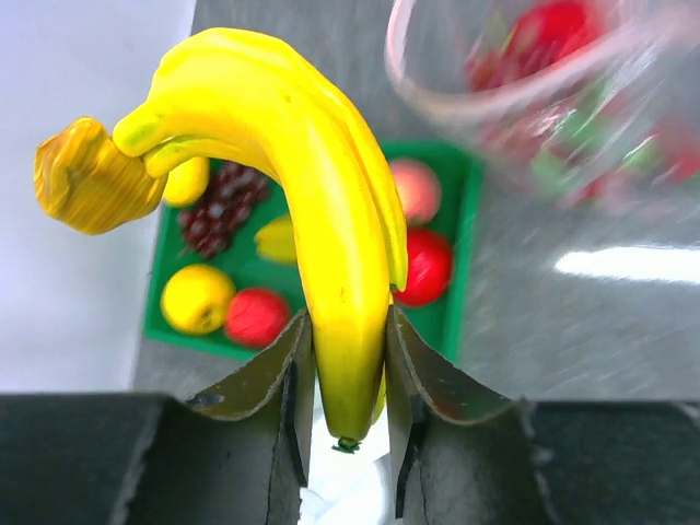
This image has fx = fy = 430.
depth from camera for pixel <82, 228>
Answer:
approx. 190 millimeters
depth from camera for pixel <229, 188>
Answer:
approx. 502 millimeters
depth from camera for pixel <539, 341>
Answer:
approx. 414 millimeters
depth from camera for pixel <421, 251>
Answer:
approx. 396 millimeters
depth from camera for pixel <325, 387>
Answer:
approx. 130 millimeters
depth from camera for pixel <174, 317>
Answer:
approx. 486 millimeters
